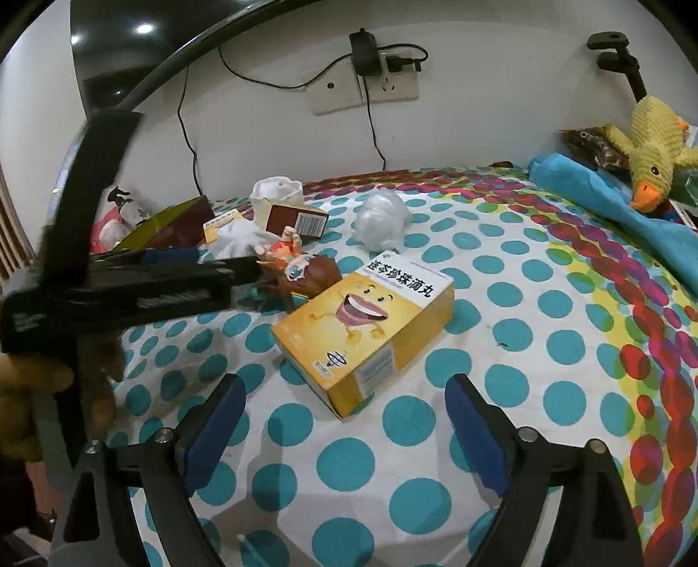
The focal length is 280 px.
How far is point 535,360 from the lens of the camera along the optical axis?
11.6cm

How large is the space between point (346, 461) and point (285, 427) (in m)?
0.04

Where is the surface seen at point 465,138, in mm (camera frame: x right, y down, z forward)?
(178, -226, 361)

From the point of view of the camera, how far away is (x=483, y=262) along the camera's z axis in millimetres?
190

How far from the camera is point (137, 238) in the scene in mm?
387

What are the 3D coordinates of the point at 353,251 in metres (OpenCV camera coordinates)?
(0.004, -0.027, 0.238)

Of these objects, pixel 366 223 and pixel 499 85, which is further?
pixel 499 85

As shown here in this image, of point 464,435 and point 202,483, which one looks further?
point 464,435

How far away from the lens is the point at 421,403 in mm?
118

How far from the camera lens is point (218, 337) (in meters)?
0.19

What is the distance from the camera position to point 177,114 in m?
0.42

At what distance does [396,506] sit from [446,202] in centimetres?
28.3

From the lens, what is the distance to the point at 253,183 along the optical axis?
1.645 ft

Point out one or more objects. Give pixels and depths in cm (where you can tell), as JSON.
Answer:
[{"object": "blue cloth", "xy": [618, 206]}, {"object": "polka-dot cloth", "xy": [505, 310], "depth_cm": 14.9}]

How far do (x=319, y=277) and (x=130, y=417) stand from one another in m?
0.17

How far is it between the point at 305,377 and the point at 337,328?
2.8 centimetres

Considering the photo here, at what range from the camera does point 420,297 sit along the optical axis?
131 millimetres

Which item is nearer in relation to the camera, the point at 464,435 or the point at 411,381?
the point at 464,435
